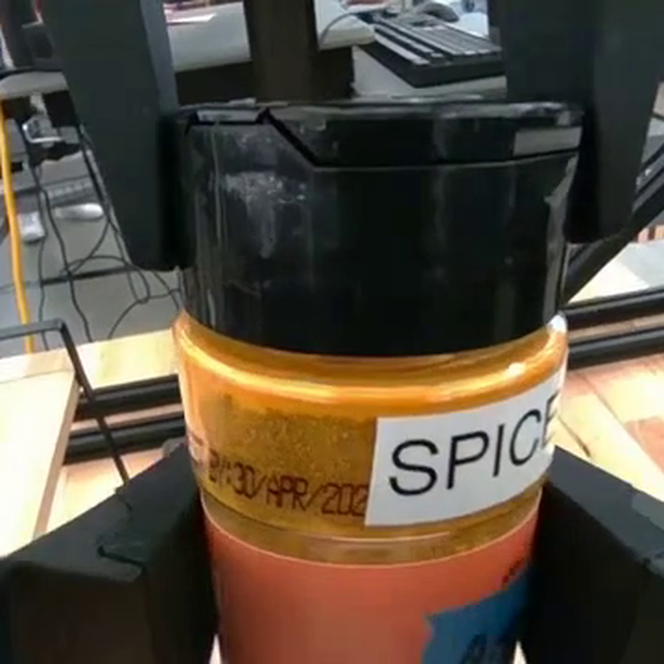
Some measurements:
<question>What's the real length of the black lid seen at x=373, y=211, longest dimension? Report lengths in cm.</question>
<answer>4.0</answer>
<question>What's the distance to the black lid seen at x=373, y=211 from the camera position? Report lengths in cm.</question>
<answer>5.5</answer>
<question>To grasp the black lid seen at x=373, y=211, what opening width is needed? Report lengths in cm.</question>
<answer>2.3</answer>
